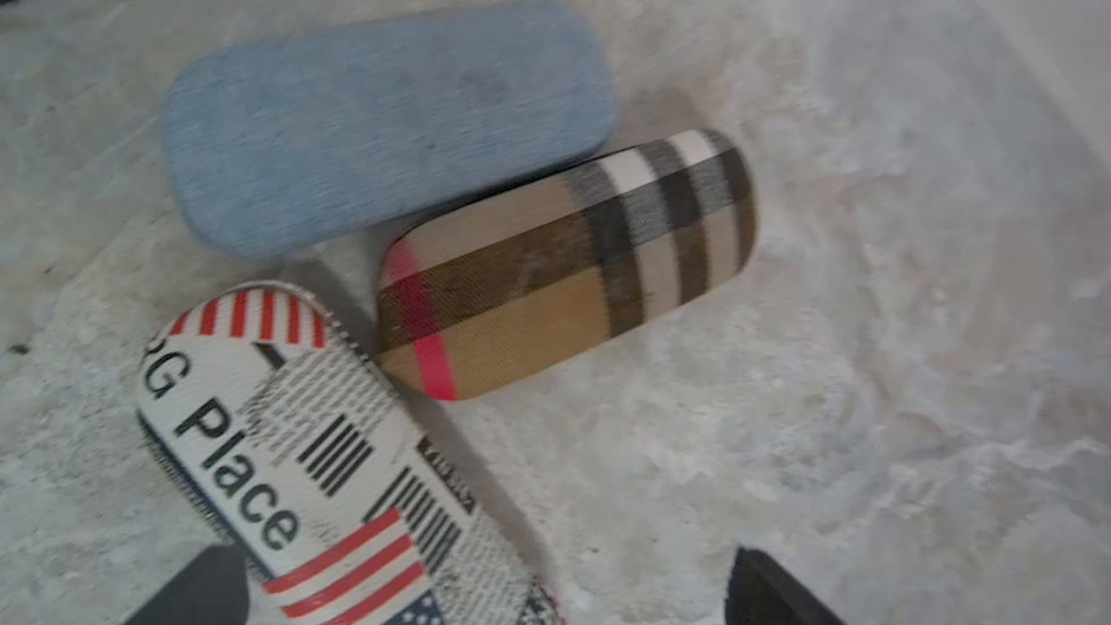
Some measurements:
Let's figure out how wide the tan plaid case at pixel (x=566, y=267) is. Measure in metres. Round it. 0.06 m
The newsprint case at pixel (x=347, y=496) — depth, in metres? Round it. 0.17 m
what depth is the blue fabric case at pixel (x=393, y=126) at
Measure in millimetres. 190 mm
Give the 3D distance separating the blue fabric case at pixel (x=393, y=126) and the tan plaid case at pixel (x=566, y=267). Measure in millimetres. 72 mm
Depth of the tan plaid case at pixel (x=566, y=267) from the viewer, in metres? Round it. 0.20 m
